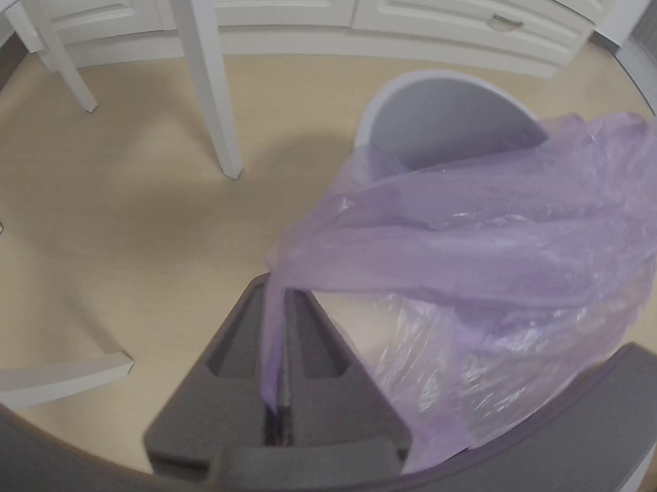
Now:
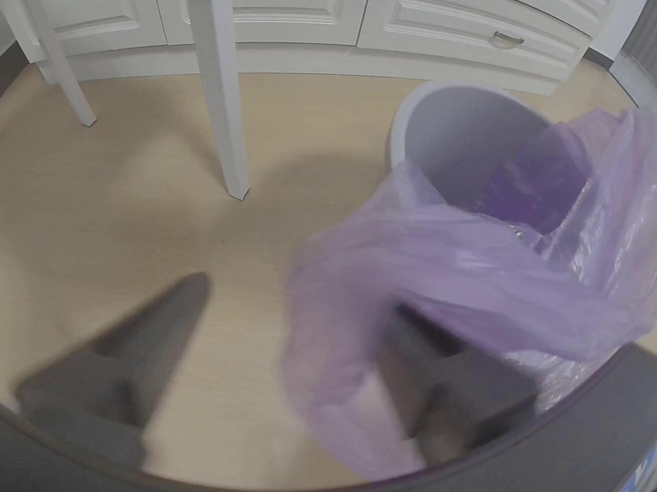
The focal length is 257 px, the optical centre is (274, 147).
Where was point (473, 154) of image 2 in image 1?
[454, 141]
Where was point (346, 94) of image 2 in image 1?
[341, 75]
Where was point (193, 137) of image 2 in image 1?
[191, 120]
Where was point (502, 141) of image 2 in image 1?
[484, 130]
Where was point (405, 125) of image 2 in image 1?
[374, 117]
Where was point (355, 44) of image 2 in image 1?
[349, 25]
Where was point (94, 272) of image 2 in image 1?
[100, 250]
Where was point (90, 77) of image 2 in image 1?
[90, 63]
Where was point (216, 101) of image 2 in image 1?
[205, 91]
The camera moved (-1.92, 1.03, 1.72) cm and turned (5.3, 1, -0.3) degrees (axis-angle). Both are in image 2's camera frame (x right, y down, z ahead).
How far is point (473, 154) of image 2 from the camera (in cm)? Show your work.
In image 1: (454, 141)
Lens distortion: too large to triangulate
Depth ≈ 23.7 cm
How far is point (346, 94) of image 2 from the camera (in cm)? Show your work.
In image 1: (341, 75)
Lens distortion: small
Without the rotation = (341, 75) rotated by (-5.3, -1, 0.3) degrees = (335, 101)
Disparity in x = 335 - 346 = -11 px
Pixels from centre = 335 - 274 = 61 px
Depth = (focal length * move right - pixels from centre * move ahead) / disparity = (257 * (-1.92) - 61 * 1.72) / (-11) = (-493.44 - 104.92) / (-11) = -598.36 / (-11) = 54.4 cm
